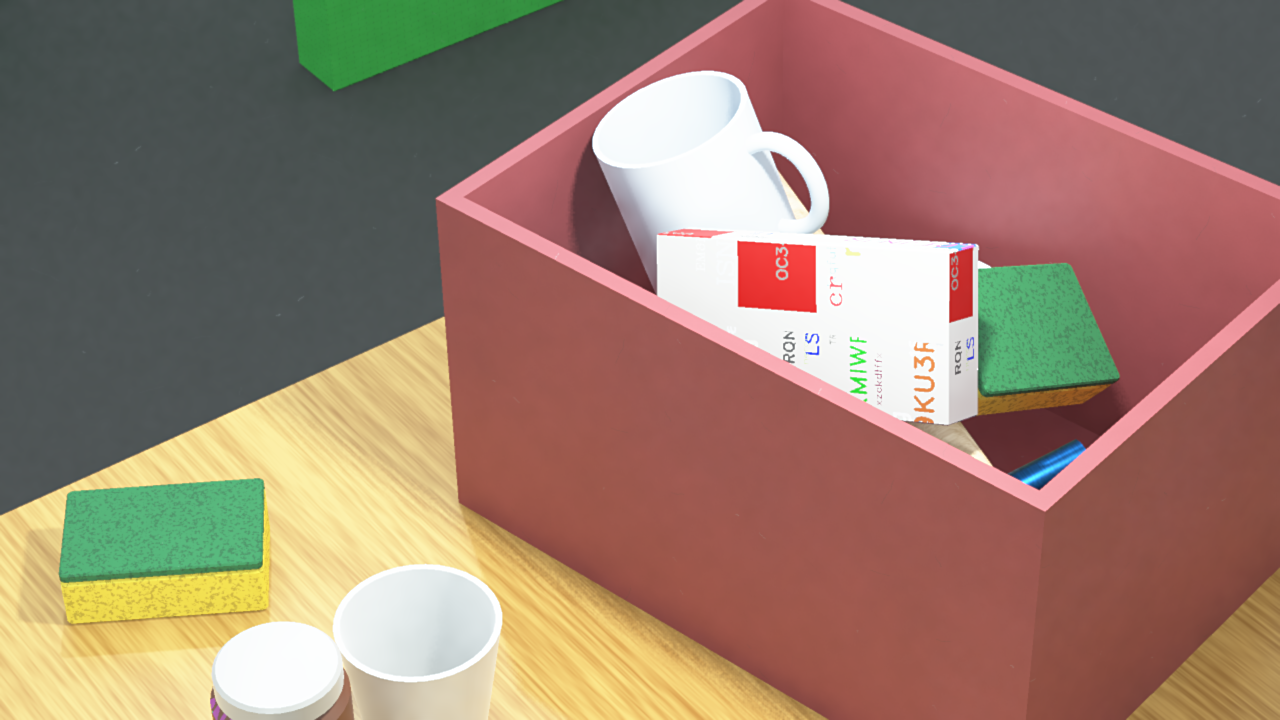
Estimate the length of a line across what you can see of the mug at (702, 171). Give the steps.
Physical span ≈ 10.2 cm
Opposite edges: (619, 207), (785, 136)
Span in the image = √((785 − 619)² + (207 − 136)²) = 181 px
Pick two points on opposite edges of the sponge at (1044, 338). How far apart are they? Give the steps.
Physical span ≈ 8.1 cm
Opposite edges: (1040, 264), (1049, 406)
Span in the image = √((1049 − 1040)² + (406 − 264)²) = 142 px
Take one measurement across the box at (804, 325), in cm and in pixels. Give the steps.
Physical span ≈ 15.1 cm
Opposite edges: (704, 319), (977, 336)
Span in the image = √((977 − 704)² + (336 − 319)²) = 274 px
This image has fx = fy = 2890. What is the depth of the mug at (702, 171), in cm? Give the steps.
Distance from the camera = focal length × physical span / span in the image = 2890 × 10.2 / 181 = 162.9 cm
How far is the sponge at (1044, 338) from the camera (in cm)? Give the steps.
Distance from the camera = focal length × physical span / span in the image = 2890 × 8.1 / 142 = 164.9 cm
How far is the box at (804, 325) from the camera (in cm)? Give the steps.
Distance from the camera = focal length × physical span / span in the image = 2890 × 15.1 / 274 = 159.3 cm
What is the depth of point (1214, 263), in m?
1.61
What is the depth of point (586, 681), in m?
1.59
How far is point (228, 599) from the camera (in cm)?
163.1
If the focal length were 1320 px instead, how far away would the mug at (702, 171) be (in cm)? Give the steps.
Distance from the camera = focal length × physical span / span in the image = 1320 × 10.2 / 181 = 74.4 cm
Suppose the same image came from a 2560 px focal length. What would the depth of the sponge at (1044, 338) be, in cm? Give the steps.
Distance from the camera = focal length × physical span / span in the image = 2560 × 8.1 / 142 = 146.0 cm
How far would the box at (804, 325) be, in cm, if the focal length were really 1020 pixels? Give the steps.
Distance from the camera = focal length × physical span / span in the image = 1020 × 15.1 / 274 = 56.2 cm
